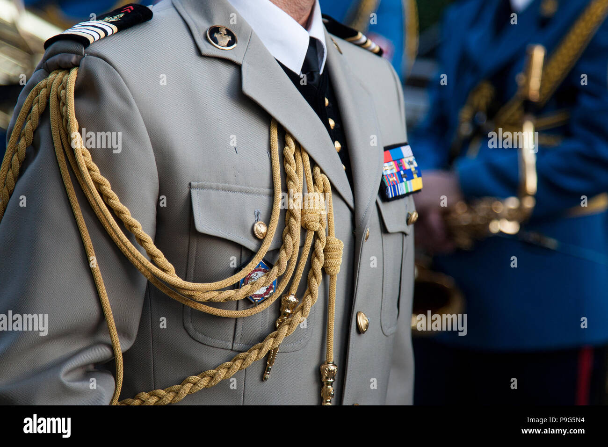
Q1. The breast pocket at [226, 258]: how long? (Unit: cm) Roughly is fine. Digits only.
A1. 15

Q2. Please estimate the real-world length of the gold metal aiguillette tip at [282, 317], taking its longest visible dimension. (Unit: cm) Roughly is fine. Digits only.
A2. 8

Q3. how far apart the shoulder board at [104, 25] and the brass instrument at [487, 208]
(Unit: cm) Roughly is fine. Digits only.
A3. 68

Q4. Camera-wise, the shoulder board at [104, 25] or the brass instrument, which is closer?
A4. shoulder board

